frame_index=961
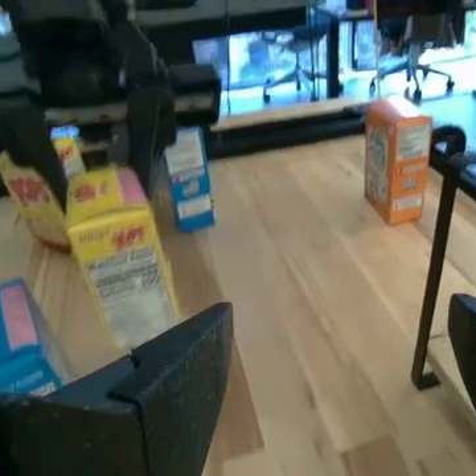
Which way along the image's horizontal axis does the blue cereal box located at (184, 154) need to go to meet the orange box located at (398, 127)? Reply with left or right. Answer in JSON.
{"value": "right"}
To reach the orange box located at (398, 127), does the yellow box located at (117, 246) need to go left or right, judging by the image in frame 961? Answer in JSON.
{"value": "right"}
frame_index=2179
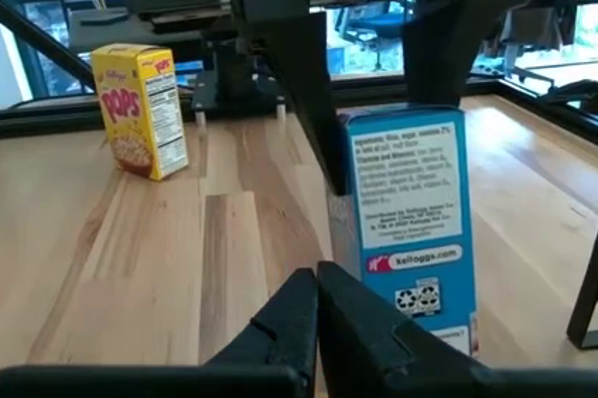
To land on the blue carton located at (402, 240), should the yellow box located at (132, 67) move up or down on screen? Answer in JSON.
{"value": "down"}
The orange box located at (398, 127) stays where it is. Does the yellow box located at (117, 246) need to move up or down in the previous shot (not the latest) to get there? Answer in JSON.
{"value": "up"}
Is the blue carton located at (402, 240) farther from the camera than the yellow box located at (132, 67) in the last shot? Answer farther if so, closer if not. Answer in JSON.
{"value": "closer"}
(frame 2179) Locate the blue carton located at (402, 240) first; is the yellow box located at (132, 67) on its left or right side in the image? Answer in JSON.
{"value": "left"}
